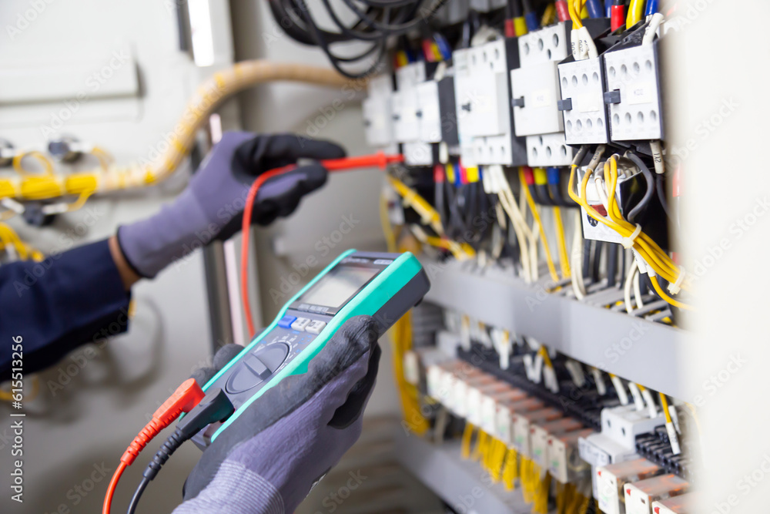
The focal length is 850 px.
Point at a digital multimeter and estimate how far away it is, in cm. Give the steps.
Position in the image: (319, 324)
Edge pixels: (192, 439), (414, 257)
Size in the image = √((414 − 192)² + (439 − 257)²) = 287 px
Real size ≈ 16.9 cm
Depth = focal length × real size / size in the image = 850 × 16.9 / 287 = 50.1 cm
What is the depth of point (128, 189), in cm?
74.9
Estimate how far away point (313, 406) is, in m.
0.46
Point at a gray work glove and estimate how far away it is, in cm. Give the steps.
Position in the image: (227, 196)
Edge pixels: (125, 255), (326, 141)
Size in the image = √((326 − 125)² + (255 − 141)²) = 231 px
Real size ≈ 18.1 cm
Depth = focal length × real size / size in the image = 850 × 18.1 / 231 = 66.6 cm
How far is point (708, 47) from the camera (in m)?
0.35
